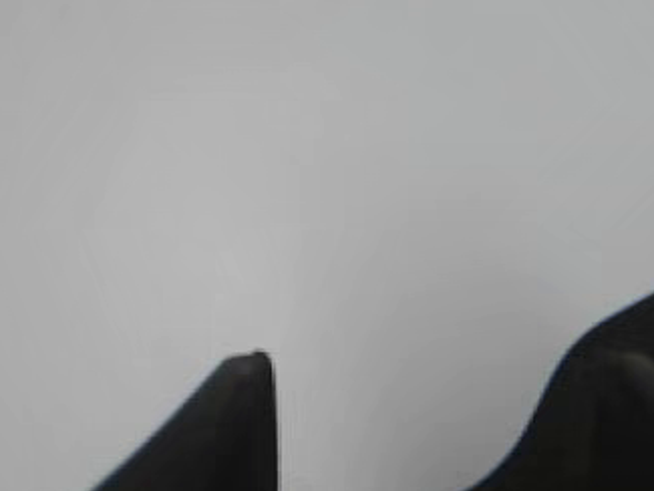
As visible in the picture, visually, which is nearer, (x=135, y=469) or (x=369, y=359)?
(x=135, y=469)

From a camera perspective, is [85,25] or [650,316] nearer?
[85,25]

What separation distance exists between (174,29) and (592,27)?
5.89 inches

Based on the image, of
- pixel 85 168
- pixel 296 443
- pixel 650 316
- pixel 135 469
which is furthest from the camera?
pixel 650 316

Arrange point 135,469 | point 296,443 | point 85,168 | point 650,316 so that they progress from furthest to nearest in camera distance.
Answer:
point 650,316
point 85,168
point 296,443
point 135,469

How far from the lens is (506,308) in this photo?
0.318 m

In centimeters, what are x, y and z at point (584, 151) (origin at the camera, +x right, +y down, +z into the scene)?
(8.7, -3.2, 32.9)

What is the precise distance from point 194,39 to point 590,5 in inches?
5.61

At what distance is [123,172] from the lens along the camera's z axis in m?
0.342

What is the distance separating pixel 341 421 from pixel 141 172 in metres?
0.108

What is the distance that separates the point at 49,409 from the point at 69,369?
0.043 ft

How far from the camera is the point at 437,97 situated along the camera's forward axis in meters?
0.339

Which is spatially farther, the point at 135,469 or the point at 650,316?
the point at 650,316

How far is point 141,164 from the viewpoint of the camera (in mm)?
342

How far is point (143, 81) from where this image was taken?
1.150ft

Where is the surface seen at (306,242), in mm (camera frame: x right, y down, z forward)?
(-7, -1, 330)

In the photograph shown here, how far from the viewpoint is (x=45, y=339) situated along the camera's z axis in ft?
1.081

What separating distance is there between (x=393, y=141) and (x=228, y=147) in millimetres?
57

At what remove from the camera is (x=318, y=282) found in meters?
0.326

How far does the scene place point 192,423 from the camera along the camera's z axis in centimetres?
10.1

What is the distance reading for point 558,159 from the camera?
1.080ft

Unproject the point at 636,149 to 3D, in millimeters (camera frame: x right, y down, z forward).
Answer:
(105, -32, 328)

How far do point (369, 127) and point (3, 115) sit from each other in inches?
4.99
